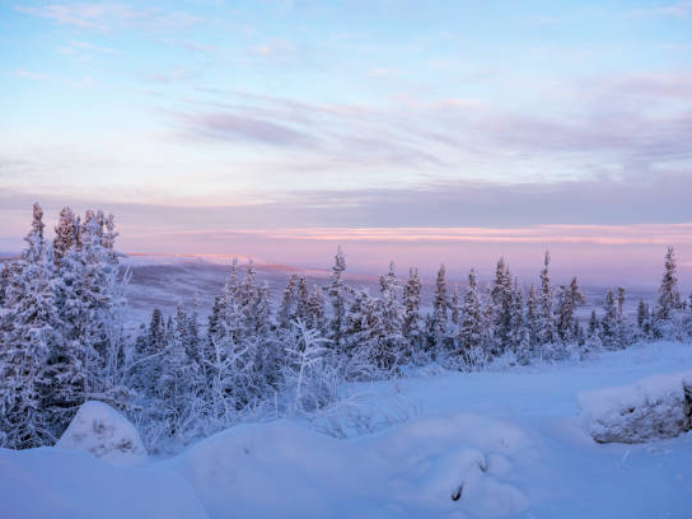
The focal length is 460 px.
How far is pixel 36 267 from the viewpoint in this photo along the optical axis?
16164 mm

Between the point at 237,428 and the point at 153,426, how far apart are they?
9.22 m

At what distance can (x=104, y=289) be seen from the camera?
17.1 meters

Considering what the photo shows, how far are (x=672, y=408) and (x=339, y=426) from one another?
4.74 m

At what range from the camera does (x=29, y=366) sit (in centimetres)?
1608

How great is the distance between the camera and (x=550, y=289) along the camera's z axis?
144 feet

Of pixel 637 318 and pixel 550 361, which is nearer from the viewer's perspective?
pixel 550 361

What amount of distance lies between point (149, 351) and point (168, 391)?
10.1 metres

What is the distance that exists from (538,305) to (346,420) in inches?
1707

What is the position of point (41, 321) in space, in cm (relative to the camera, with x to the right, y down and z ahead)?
(-1024, 208, 1587)

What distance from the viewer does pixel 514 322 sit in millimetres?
47416

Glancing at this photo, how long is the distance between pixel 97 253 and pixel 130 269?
2.00 meters

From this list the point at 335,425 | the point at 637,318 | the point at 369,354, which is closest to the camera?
the point at 335,425

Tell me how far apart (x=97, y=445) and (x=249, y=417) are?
16.9ft

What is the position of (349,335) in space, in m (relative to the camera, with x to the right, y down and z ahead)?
(0.26, 5.74, 34.98)

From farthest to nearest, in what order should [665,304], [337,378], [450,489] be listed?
[665,304] → [337,378] → [450,489]

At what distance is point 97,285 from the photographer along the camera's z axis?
57.6 ft

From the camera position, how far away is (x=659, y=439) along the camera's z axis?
18.2ft

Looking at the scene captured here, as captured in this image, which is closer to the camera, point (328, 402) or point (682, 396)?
point (682, 396)

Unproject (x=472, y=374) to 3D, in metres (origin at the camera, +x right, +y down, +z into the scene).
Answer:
(4.29, 3.90, 15.48)

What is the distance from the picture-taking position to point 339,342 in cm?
3697

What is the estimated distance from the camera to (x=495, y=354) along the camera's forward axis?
143 feet

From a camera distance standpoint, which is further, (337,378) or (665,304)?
(665,304)
